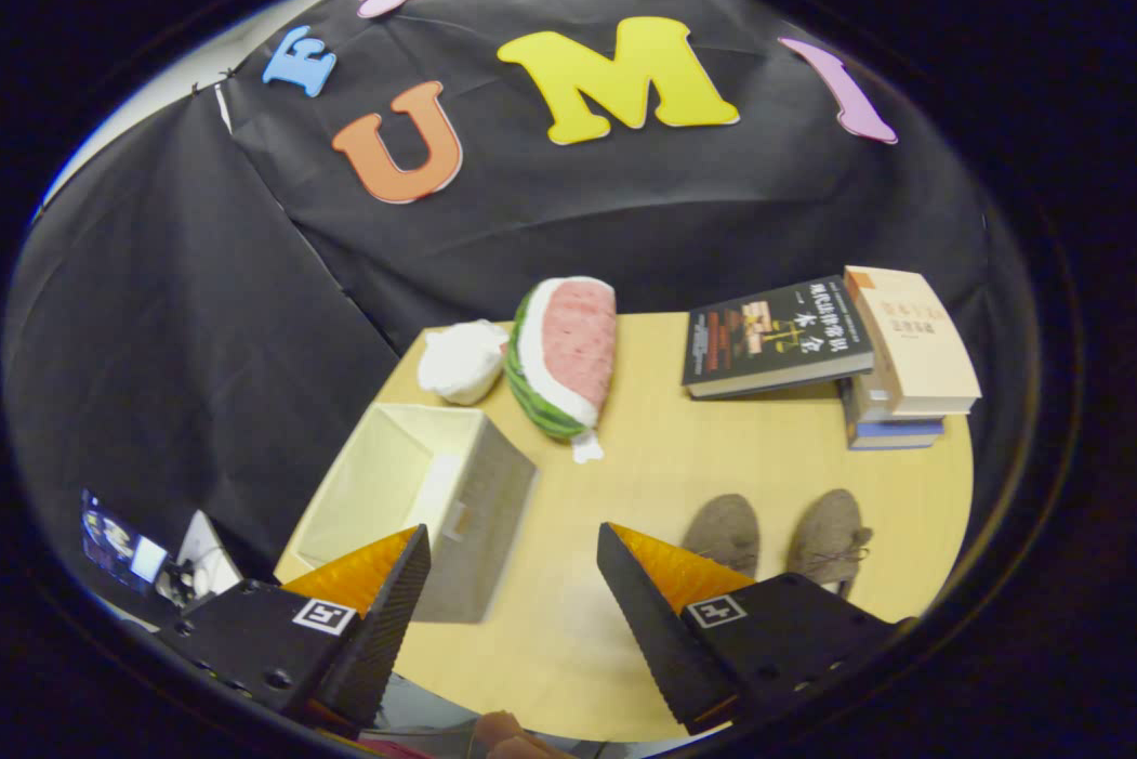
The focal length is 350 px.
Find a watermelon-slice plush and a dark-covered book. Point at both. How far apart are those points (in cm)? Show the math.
Watermelon-slice plush: pixel (562, 343), depth ≈ 44.5 cm
Dark-covered book: pixel (778, 338), depth ≈ 35.2 cm
Gap in the image plane ≈ 27.4 cm
Depth gap = 44.5 - 35.2 = 9.3 cm
Straight-line distance = sqrt(gap in the image plane^2 + depth gap^2) = sqrt(27.4^2 + 9.3^2) = 28.9 cm
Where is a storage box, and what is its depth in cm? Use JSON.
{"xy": [432, 470], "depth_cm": 51.9}
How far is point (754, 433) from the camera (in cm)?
36.7
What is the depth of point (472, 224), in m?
0.69
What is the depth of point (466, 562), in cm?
31.0
